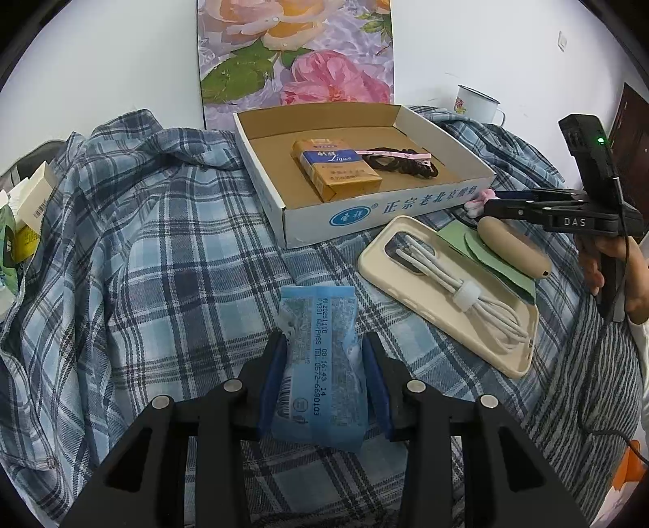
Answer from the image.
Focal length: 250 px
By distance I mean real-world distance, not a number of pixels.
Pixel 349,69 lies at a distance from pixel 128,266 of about 14.7 in.
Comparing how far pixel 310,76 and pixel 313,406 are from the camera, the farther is pixel 310,76.
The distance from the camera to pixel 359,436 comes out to 3.2 in.
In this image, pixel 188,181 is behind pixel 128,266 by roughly 2.5 in.
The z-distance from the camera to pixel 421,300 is 6.0 in.
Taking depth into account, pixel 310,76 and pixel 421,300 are 13.0 in apart.
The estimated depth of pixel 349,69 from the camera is 10.9 in.
